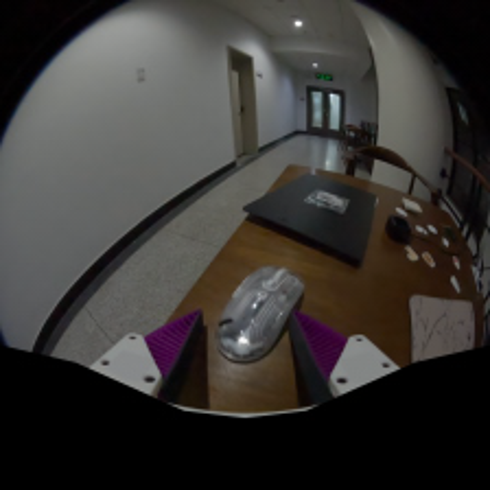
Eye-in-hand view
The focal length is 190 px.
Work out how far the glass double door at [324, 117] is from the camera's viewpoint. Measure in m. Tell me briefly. It's roughly 4.978 metres from the lens.
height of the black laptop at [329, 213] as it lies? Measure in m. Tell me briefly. It stands 0.017 metres high.
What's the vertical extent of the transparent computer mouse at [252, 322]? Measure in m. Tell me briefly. It stands 0.028 metres high.
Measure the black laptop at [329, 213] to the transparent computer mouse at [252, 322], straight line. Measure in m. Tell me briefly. About 0.267 metres.
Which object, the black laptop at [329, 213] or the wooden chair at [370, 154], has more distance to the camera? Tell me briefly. Looks like the wooden chair.
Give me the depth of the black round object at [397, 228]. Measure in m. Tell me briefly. That's 0.275 metres.
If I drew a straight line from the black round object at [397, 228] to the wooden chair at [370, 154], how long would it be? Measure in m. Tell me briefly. The distance is about 1.039 metres.
